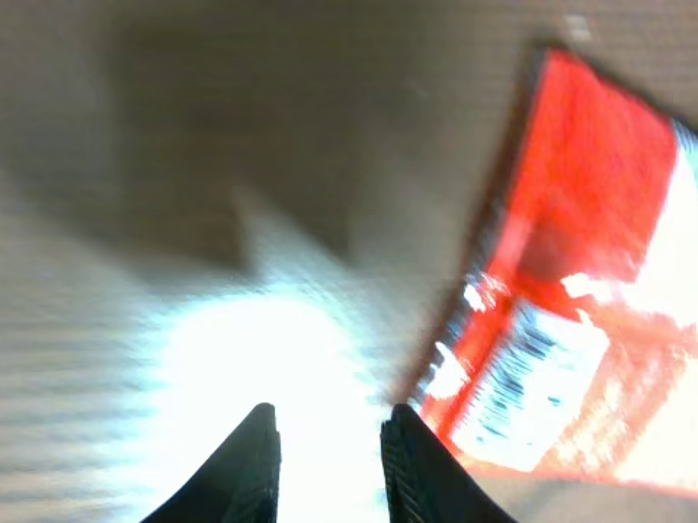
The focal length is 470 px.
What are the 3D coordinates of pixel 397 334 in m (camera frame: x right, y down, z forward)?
(0.014, 0.021, 0.137)

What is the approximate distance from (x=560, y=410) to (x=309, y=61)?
12.3 cm

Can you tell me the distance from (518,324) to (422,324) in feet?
0.089

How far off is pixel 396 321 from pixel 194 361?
57 mm

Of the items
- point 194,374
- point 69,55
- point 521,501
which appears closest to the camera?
point 69,55

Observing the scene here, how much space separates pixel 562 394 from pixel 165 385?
0.116 meters

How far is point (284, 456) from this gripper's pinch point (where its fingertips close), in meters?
0.054

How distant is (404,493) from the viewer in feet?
0.237

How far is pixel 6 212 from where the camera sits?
4.11 inches

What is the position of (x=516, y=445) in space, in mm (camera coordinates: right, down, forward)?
(52, 57, 147)

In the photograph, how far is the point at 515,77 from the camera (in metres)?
0.122

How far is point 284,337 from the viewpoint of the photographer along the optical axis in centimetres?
13.0

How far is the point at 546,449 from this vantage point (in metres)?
0.150

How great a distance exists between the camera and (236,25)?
10.4 centimetres

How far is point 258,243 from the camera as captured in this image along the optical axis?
0.393ft

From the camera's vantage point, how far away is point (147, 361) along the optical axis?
0.123 meters

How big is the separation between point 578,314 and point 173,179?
0.116 meters

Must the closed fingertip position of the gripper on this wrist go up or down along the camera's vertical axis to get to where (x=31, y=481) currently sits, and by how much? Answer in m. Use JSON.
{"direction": "down", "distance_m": 0.028}

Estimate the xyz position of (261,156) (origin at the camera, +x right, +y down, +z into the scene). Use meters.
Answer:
(-0.021, -0.025, 0.114)

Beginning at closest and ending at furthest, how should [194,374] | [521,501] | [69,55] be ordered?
[69,55], [194,374], [521,501]

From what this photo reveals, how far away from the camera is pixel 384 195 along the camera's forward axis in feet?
0.405

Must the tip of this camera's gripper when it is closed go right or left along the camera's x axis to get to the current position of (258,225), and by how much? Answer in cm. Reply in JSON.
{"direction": "left", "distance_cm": 1.8}

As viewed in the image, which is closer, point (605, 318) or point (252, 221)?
point (252, 221)

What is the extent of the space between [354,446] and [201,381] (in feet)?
0.170

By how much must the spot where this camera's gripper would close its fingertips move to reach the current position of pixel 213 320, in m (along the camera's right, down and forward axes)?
(-0.031, -0.018, 0.028)

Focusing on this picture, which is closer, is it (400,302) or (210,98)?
(210,98)
